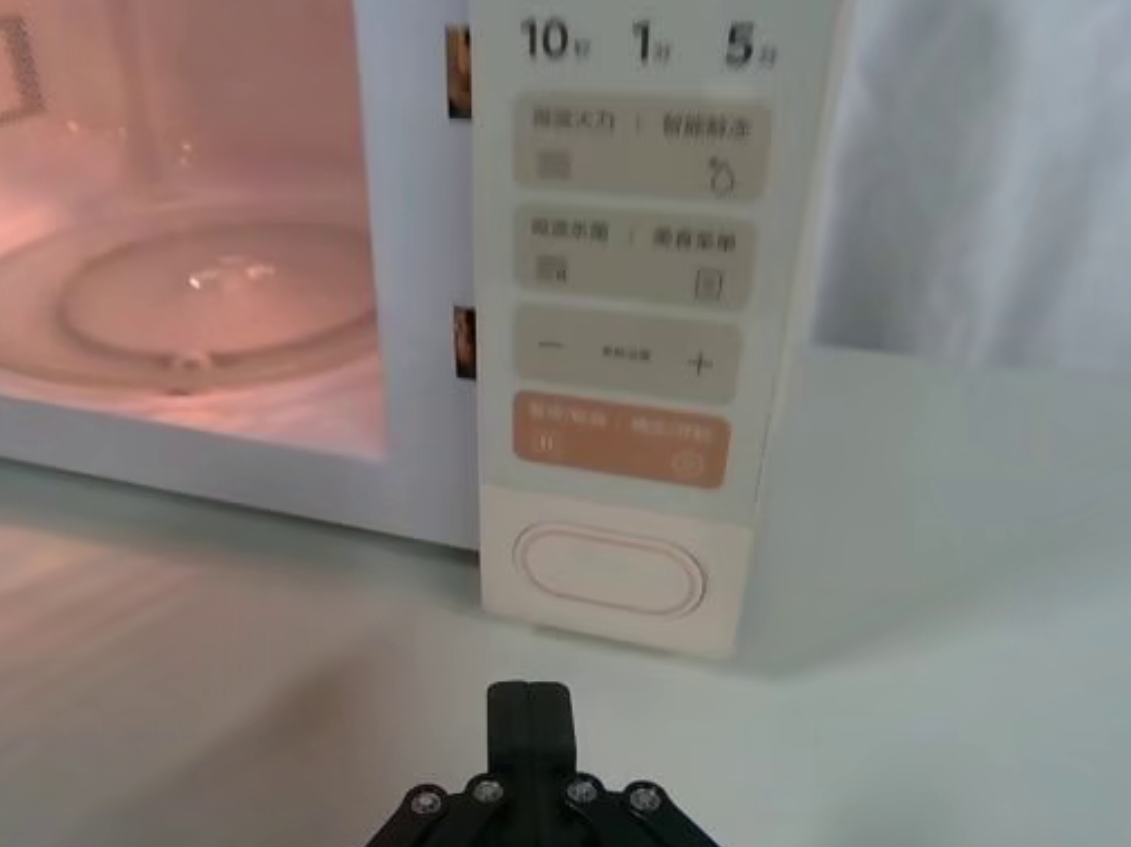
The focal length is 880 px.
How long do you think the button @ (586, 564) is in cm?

~5.8 cm

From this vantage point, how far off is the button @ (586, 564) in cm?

~26.6 cm

